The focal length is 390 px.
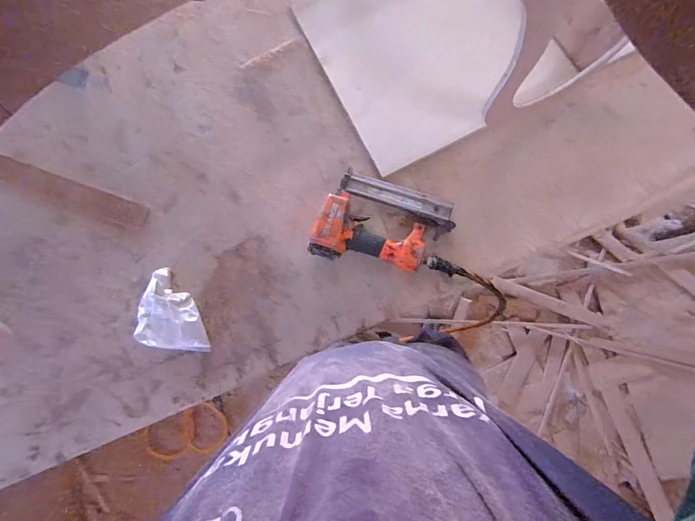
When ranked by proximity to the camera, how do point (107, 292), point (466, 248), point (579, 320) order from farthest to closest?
1. point (579, 320)
2. point (107, 292)
3. point (466, 248)

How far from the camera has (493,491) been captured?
0.193 m

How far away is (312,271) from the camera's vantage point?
2.360ft

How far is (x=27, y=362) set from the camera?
698 mm

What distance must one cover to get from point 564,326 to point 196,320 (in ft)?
4.051

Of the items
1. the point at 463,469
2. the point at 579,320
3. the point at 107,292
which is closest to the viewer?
the point at 463,469

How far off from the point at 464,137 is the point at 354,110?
21.2cm

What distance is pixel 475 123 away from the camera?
2.235ft

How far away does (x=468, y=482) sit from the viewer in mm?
200

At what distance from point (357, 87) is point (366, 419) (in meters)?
0.649

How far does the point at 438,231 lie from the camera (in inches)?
27.13

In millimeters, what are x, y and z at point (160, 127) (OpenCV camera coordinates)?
(-374, -265, 768)

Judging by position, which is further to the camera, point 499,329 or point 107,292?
point 499,329

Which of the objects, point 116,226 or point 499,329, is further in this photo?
point 499,329

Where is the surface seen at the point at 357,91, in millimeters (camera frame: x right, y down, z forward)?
(20, -326, 751)

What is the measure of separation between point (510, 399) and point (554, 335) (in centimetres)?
27.0

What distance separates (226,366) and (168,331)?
0.122 m

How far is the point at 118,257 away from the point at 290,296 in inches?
13.98

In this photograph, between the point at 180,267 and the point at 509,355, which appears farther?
the point at 509,355

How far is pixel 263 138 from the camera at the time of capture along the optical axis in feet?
2.476

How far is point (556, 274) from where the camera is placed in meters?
1.393

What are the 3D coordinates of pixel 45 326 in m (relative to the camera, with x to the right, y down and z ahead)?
(-0.566, 0.123, 0.719)

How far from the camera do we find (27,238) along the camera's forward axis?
72.5 cm
